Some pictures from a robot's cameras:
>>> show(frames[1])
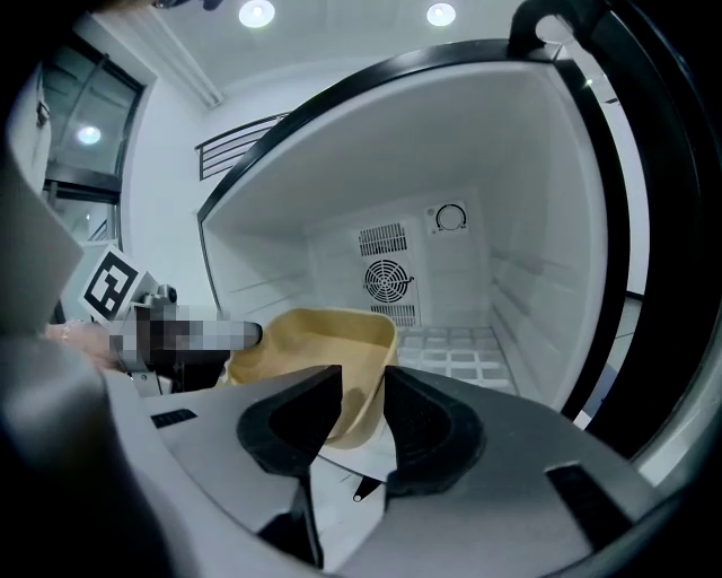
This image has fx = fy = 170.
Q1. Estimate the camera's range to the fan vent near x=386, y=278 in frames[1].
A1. 0.302 metres or so.

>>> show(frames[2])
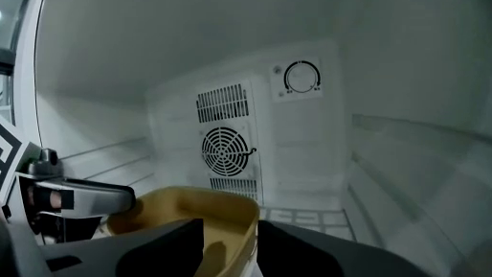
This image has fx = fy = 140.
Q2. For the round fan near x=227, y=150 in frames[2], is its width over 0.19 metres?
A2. No

